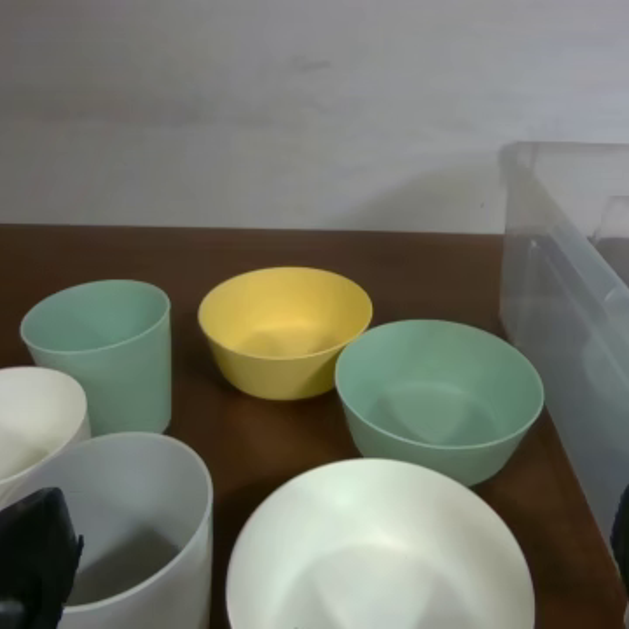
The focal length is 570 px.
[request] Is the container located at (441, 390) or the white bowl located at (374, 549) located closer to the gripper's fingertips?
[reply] The white bowl.
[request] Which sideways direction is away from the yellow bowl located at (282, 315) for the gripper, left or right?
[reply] Right.
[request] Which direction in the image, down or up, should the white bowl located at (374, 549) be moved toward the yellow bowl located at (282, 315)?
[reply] Up.
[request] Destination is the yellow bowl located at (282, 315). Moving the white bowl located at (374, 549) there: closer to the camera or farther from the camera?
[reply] Farther.
